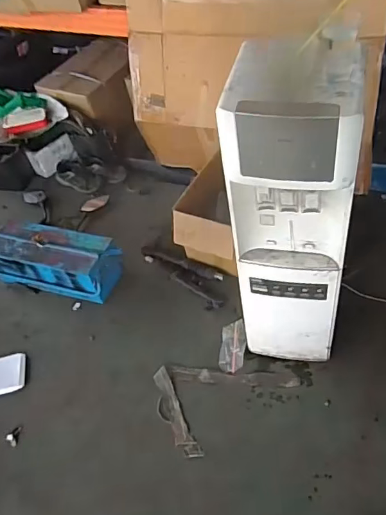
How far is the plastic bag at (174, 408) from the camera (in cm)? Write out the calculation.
Edge pixels: (159, 368), (195, 458)
Actual span ≈ 34.0 cm
Span in pixels = √((195 − 159)² + (458 − 368)²) = 97 px
Focal length ≈ 450 px
Distance from the camera = focal length × actual span / span in pixels = 450 × 34.0 / 97 = 157.7 cm
